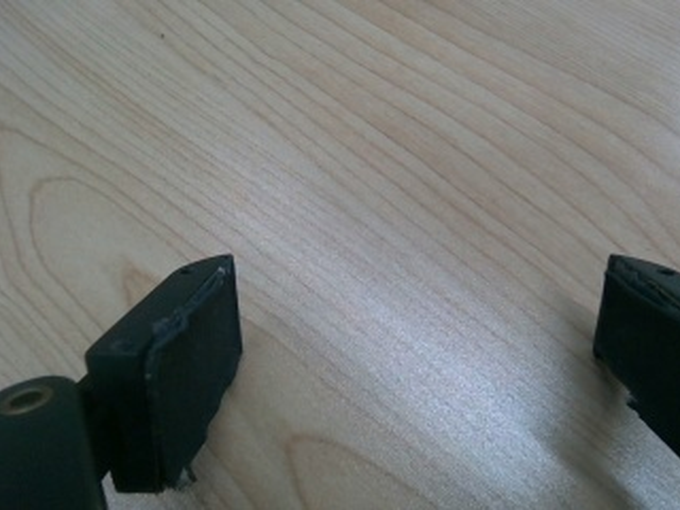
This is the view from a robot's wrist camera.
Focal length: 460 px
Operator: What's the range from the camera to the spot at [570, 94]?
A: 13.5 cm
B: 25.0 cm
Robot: A
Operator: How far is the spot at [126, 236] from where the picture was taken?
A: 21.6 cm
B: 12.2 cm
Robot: B
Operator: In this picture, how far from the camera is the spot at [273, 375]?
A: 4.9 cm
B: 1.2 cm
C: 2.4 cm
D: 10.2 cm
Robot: D
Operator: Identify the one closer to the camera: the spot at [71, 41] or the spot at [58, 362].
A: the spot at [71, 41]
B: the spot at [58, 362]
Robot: B
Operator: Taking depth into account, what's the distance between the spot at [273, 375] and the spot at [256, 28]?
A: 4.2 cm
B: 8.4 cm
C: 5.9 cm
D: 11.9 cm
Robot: D
